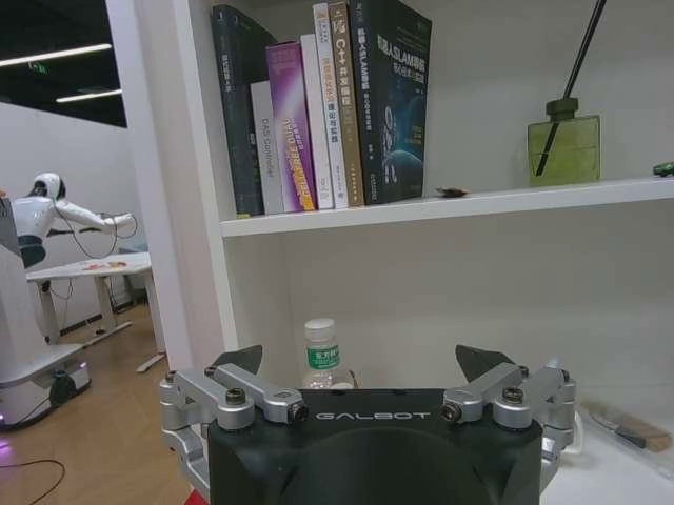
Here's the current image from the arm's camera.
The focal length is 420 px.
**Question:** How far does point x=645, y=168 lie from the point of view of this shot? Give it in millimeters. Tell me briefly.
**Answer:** Measured from the camera, point x=645, y=168 is 605 mm away.

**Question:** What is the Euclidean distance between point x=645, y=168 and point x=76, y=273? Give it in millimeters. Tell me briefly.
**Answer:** The Euclidean distance from point x=645, y=168 to point x=76, y=273 measures 3414 mm.

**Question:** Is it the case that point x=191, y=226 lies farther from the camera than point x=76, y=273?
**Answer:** nope

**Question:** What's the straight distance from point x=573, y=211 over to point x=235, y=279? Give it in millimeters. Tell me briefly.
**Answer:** Going straight from point x=573, y=211 to point x=235, y=279 covers 507 mm.

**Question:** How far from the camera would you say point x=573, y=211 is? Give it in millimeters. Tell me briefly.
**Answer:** The depth of point x=573, y=211 is 625 mm.

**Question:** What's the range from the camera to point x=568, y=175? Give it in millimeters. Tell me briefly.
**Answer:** Looking through the camera, point x=568, y=175 is about 568 mm away.

